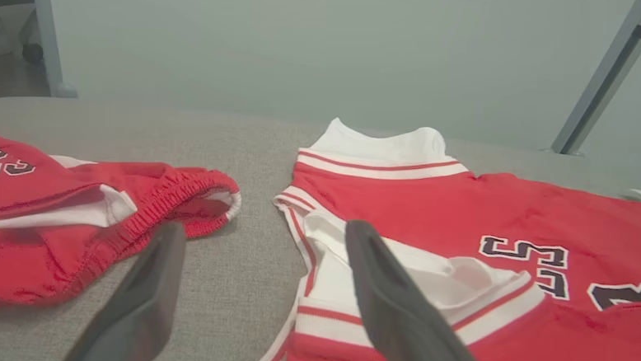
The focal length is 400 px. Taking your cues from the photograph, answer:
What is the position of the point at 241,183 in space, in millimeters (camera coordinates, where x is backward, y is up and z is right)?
(-327, -3, -64)

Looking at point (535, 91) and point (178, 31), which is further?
point (535, 91)

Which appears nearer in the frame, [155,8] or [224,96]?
[155,8]

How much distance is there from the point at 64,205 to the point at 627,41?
0.933 m

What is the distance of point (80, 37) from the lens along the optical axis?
0.681 m

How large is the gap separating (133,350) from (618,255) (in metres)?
0.363

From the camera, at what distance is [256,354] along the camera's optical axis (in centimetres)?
20.6

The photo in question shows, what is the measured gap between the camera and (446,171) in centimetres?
38.1

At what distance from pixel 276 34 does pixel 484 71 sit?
383 millimetres

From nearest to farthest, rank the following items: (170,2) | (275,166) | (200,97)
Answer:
(275,166)
(170,2)
(200,97)

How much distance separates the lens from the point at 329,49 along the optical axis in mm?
734

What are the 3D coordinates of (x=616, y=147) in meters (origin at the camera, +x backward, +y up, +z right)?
(-0.908, 0.067, 0.618)

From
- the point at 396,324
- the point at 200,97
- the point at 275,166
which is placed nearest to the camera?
the point at 396,324

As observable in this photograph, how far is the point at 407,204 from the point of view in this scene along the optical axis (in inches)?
13.15

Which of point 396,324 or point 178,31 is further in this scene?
point 178,31

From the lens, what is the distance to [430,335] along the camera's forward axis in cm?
7.3

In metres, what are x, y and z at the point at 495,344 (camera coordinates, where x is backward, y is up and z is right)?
(-0.229, -0.091, 0.097)

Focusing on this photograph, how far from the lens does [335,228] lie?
271mm

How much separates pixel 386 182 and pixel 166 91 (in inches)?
21.63

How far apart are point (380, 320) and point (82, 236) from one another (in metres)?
0.189

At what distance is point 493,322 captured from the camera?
237mm

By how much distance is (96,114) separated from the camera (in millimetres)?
401

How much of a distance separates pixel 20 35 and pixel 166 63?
1.208 m
